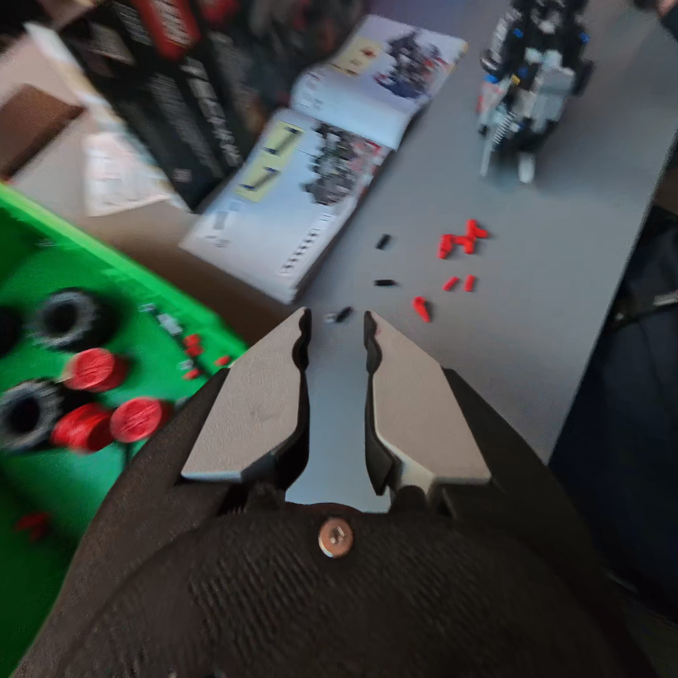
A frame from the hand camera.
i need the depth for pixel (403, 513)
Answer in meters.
0.054 meters

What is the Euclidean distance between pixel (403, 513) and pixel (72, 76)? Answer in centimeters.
29.7 centimeters

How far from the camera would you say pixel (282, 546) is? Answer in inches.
1.9 inches

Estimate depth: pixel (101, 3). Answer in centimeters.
16.2 centimeters

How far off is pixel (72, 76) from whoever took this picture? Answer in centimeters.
18.0 centimeters

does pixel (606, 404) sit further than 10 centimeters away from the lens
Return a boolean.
True

